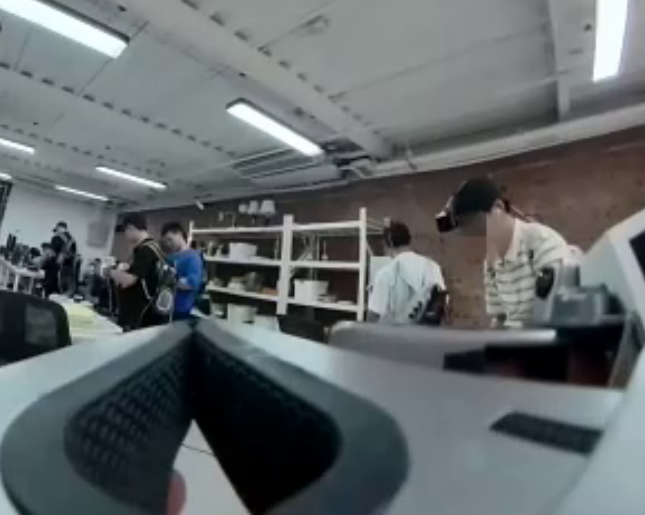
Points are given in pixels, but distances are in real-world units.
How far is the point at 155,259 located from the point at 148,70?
5.535 feet

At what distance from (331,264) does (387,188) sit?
1.180m

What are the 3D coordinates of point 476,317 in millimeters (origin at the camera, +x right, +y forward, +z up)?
(1545, 3655, -631)

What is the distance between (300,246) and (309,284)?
64.5cm

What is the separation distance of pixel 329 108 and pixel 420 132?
4.333 ft

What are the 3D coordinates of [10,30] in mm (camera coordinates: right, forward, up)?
(-2355, 1432, 1726)

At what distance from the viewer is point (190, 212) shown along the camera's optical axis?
5203mm

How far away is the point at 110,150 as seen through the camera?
13.767 feet

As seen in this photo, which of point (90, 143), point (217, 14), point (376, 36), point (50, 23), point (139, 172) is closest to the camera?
point (50, 23)

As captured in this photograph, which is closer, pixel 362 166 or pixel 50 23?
pixel 50 23

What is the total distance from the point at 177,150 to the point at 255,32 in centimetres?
270.8

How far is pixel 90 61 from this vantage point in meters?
2.069

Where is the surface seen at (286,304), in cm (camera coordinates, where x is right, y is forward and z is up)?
(-40.7, 419.1, -56.0)

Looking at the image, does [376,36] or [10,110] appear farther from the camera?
[10,110]

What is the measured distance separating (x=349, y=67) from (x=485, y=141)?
5.594ft

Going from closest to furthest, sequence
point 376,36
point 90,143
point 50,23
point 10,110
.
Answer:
1. point 50,23
2. point 376,36
3. point 10,110
4. point 90,143

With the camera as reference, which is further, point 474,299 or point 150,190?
point 150,190

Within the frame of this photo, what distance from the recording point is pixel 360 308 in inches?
142.65

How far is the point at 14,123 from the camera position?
10.128ft

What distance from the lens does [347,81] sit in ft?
9.082

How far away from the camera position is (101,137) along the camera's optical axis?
366.6 cm

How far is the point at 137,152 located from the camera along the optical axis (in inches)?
170.11

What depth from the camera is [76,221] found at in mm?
4614
